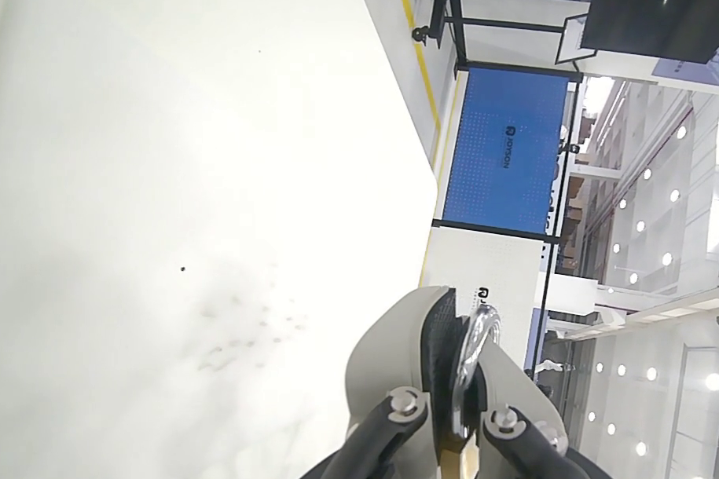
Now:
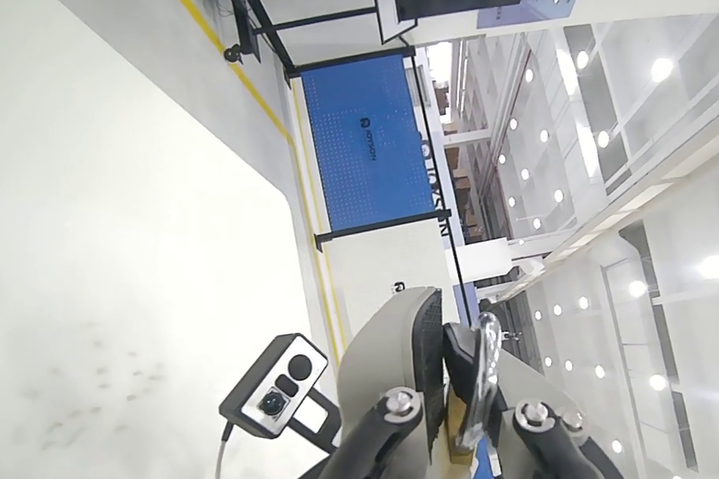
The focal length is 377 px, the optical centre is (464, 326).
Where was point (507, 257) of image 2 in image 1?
[591, 300]
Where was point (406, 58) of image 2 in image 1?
[572, 83]
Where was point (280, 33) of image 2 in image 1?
[466, 27]
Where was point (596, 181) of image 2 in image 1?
[712, 258]
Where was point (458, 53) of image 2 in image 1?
[617, 90]
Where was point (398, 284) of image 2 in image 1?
[482, 289]
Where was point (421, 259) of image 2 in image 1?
[511, 273]
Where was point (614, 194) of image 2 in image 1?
out of view
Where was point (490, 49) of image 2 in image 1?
[652, 95]
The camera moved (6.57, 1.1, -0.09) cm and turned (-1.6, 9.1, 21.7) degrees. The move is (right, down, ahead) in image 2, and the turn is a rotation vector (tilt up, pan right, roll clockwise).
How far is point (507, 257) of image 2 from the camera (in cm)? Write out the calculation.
In image 1: (591, 300)
Lens distortion: small
Corrected for the turn = (591, 300) rotated by (1.6, -9.1, -21.7) degrees = (509, 258)
Shift in x = 509 - 507 = 2 px, too small to triangulate
Depth ≈ 647.7 cm
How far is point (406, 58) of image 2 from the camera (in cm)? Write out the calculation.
In image 1: (572, 83)
Lens distortion: too large to triangulate
Depth ≈ 333.8 cm
